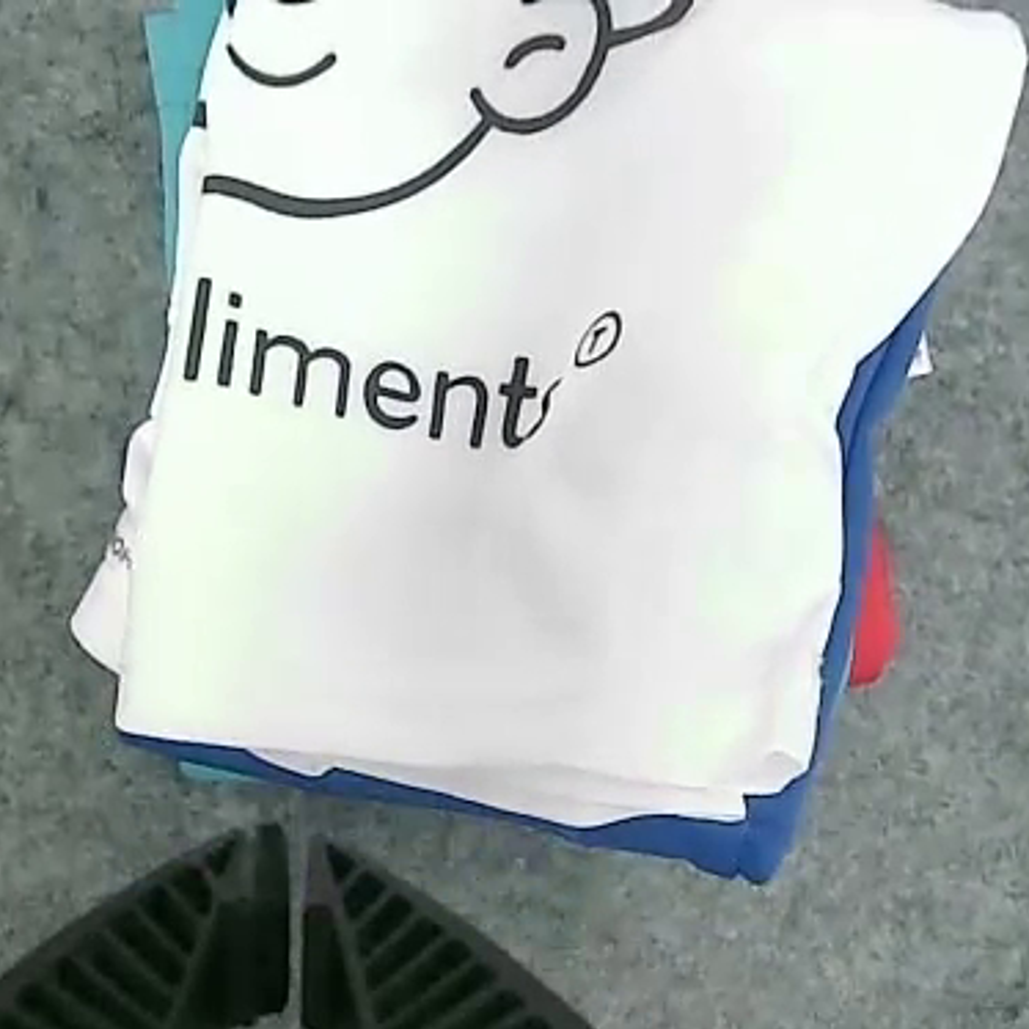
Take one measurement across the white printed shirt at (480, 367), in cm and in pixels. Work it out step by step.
Actual span ≈ 13.4 cm
Endpoints: (168, 304), (875, 447)
Apparent span = √((875 − 168)² + (447 − 304)²) = 721 px
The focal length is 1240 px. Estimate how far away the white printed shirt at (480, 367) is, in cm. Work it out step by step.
Depth = focal length × actual span / apparent span = 1240 × 13.4 / 721 = 23.0 cm
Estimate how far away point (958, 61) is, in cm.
21.3
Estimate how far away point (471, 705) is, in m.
0.225
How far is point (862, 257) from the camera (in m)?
0.221
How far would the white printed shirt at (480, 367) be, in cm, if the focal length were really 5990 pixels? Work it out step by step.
Depth = focal length × actual span / apparent span = 5990 × 13.4 / 721 = 111.3 cm
